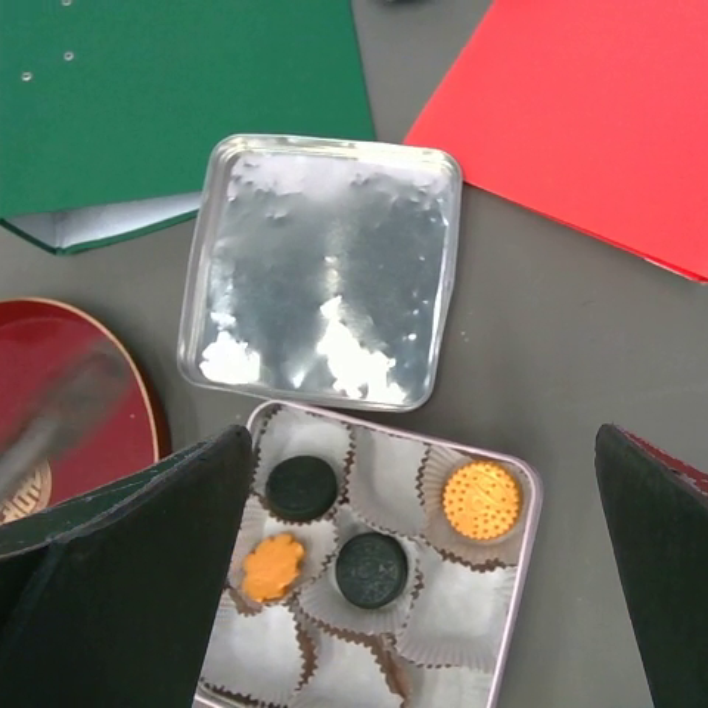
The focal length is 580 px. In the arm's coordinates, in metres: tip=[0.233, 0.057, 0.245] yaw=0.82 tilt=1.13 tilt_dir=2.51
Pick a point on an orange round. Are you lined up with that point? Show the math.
Orange round: at (481, 493)
Spot straight below the gripper: (512, 474)
Error right in the image ≈ -0.019 m
Error up in the image ≈ -0.011 m
Image right, in the arm's axes = (cos(yaw), sin(yaw)) = (cos(0.82), sin(0.82)) = (0.682, 0.731)
Image up, in the arm's axes = (-sin(yaw), cos(yaw)) = (-0.731, 0.682)
Move = error right * image right + error up * image up = -0.019 * (0.682, 0.731) + (-0.011) * (-0.731, 0.682) = (-0.005, -0.021) m
Target = tip + move = (0.233, 0.057) + (-0.005, -0.021) = (0.228, 0.036) m
Length of the move = sqrt((-0.005)^2 + (-0.021)^2) = 0.022 m
Lined up (within 0.02 m)? 0.022 >= 0.02, so no
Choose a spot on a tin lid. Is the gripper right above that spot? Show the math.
Tin lid: at (323, 251)
Spot straight below the gripper: (512, 474)
Error right in the image ≈ -0.128 m
Error up in the image ≈ 0.156 m
Image right, in the arm's axes = (cos(yaw), sin(yaw)) = (cos(0.82), sin(0.82)) = (0.682, 0.731)
Image up, in the arm's axes = (-sin(yaw), cos(yaw)) = (-0.731, 0.682)
Move = error right * image right + error up * image up = -0.128 * (0.682, 0.731) + 0.156 * (-0.731, 0.682) = (-0.201, 0.013) m
Target = tip + move = (0.233, 0.057) + (-0.201, 0.013) = (0.032, 0.070) m
Length of the move = sqrt((-0.201)^2 + 0.013^2) = 0.201 m
Lined up (within 0.02 m)? 0.201 >= 0.02, so no
